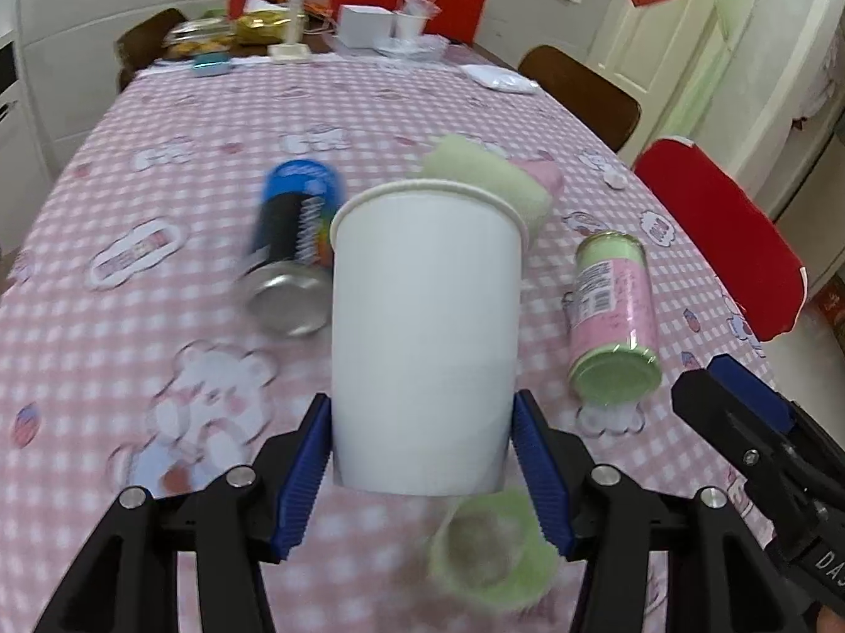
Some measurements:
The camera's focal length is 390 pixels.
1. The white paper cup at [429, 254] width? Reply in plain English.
Roughly 5.5 cm.
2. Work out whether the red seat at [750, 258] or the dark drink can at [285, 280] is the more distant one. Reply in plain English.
Looks like the red seat.
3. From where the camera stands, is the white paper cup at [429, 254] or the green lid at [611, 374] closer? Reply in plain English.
The closer one is the white paper cup.
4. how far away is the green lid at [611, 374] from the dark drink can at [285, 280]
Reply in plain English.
That's roughly 20.6 cm.
